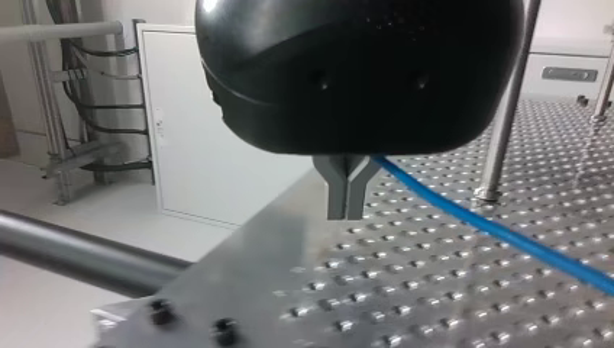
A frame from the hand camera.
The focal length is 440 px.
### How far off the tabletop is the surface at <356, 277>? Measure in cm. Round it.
around 0 cm

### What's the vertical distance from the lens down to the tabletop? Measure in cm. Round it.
around 12 cm

